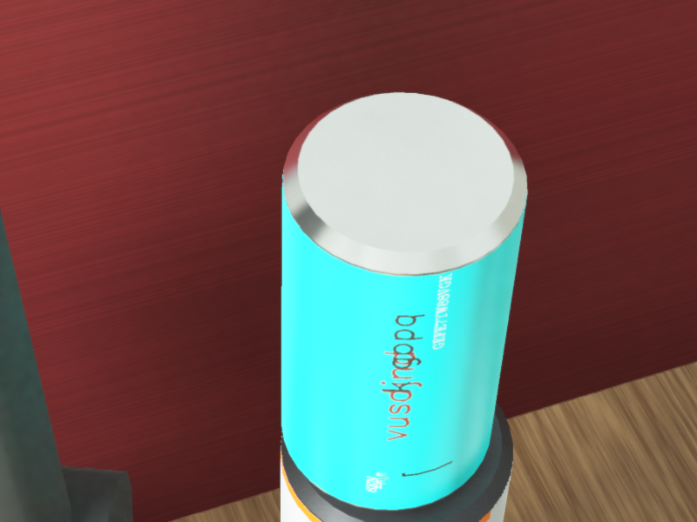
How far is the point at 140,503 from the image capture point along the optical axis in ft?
3.580

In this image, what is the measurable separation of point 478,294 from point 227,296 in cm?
48.0

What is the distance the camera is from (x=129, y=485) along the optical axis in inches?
28.02

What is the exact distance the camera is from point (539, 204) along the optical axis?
1.016m

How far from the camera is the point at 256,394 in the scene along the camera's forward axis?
1.052m

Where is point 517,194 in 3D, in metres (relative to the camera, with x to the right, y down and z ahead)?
(0.045, -0.018, 0.505)

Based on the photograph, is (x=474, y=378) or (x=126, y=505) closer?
(x=474, y=378)

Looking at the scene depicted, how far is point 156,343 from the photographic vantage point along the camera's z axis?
984 millimetres

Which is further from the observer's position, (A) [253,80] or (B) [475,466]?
(A) [253,80]

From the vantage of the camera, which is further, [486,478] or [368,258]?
[486,478]

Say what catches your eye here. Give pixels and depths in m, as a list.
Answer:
- can (396, 295): 0.496 m

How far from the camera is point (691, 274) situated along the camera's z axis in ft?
3.689

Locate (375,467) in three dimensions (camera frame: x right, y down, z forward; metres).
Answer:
(0.008, 0.061, 0.559)

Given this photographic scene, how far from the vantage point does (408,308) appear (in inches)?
19.70

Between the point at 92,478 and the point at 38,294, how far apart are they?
25.2cm

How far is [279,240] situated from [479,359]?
0.432 m

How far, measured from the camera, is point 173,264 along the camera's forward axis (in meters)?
0.941

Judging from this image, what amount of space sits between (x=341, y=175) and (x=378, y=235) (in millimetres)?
23
